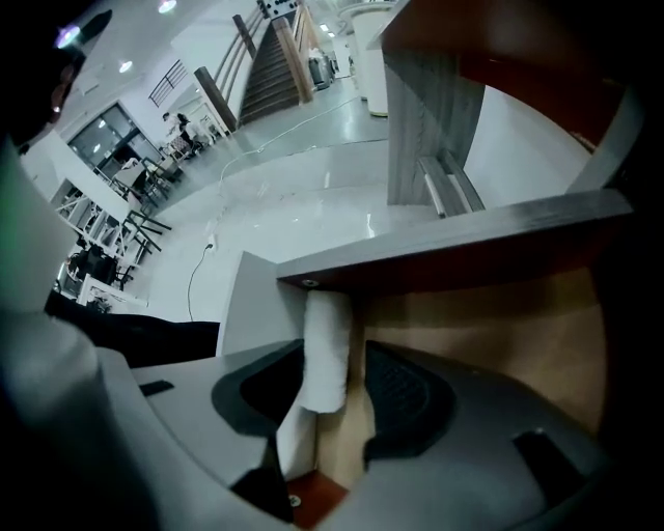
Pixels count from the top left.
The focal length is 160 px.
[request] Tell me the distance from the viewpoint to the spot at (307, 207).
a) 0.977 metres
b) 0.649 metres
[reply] a
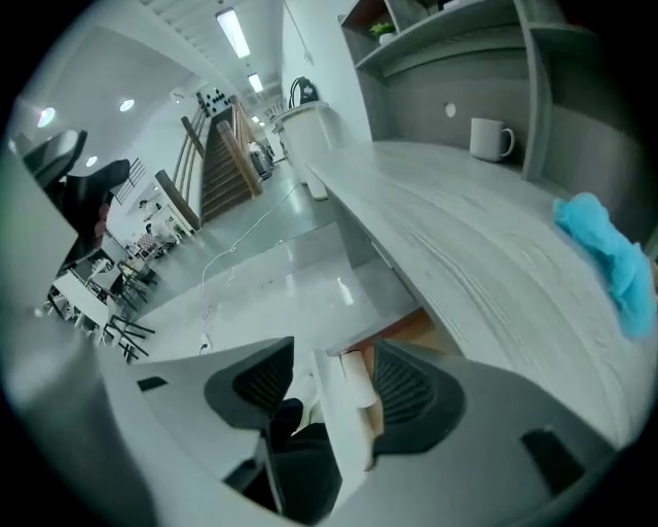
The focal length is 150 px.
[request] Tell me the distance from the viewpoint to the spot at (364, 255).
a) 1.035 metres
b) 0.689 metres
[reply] a
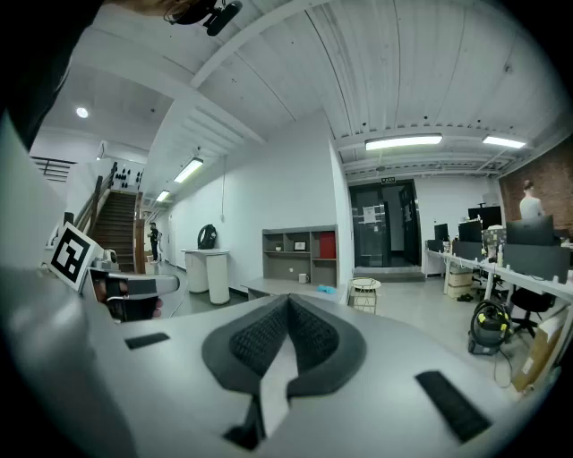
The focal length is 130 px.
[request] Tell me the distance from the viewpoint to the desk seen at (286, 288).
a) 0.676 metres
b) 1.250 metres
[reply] b
